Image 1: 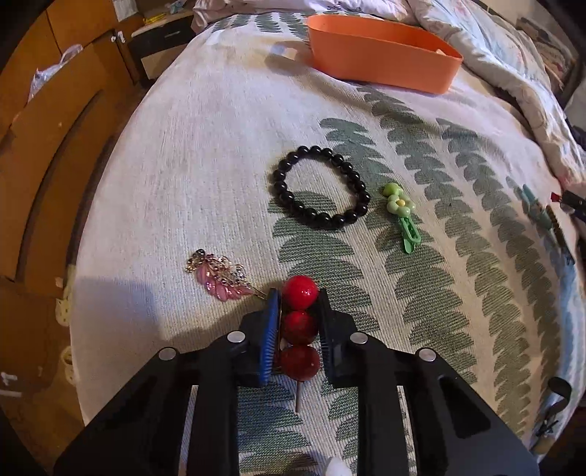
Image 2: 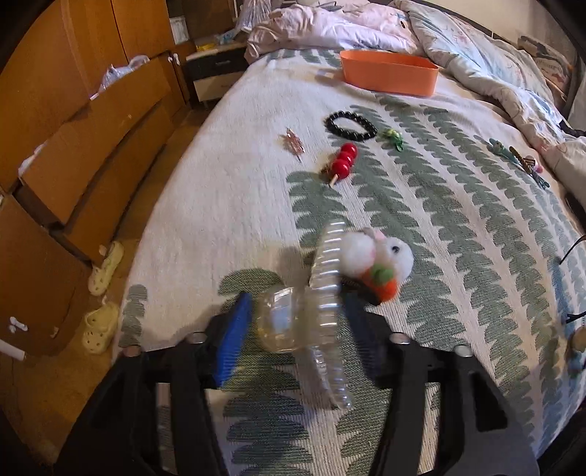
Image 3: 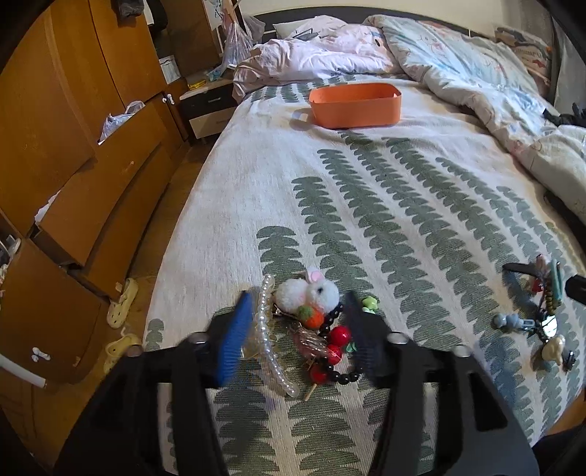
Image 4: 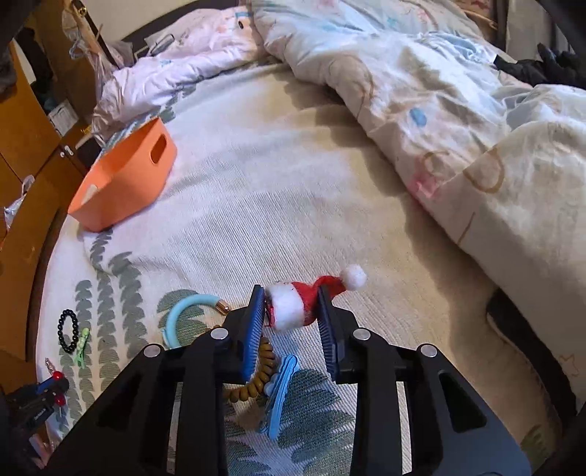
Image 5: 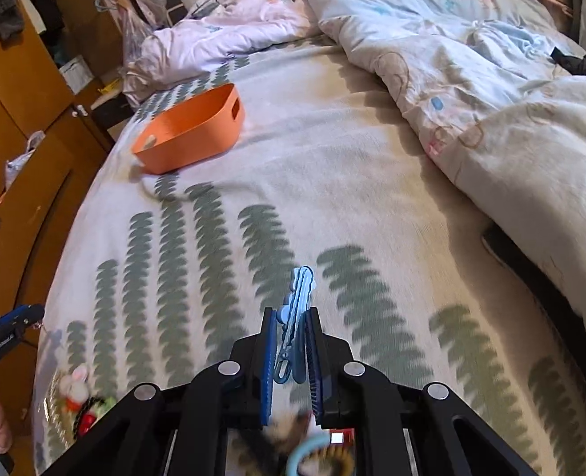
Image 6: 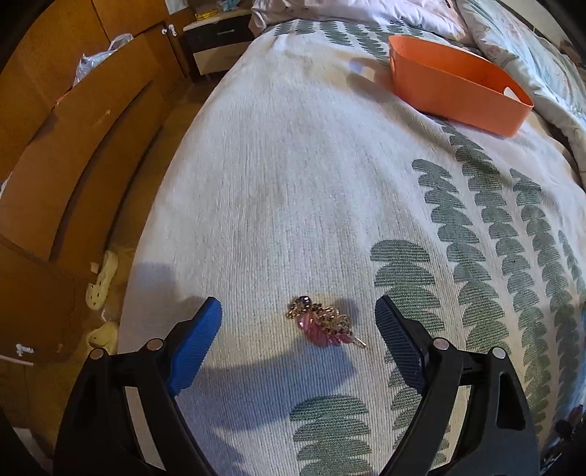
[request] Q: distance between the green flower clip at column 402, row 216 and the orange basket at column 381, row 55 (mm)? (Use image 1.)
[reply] 187mm
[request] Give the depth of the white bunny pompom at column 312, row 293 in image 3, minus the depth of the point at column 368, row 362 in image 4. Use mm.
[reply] 123mm
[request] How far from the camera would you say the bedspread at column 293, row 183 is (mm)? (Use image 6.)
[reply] 161mm
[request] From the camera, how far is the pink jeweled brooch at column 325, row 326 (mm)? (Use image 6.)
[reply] 119mm
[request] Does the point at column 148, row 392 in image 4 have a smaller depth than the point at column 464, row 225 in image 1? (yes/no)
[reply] yes
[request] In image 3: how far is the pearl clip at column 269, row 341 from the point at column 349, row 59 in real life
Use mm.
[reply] 966mm
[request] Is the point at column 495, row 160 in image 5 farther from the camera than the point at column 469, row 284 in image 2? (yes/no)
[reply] yes
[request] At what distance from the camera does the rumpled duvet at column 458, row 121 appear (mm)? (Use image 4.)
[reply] 144mm
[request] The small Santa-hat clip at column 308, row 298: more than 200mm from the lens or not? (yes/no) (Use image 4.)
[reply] no
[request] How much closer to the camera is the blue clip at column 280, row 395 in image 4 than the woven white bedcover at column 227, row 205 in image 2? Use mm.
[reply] 85mm
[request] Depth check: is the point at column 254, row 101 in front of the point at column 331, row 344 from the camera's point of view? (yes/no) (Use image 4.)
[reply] no
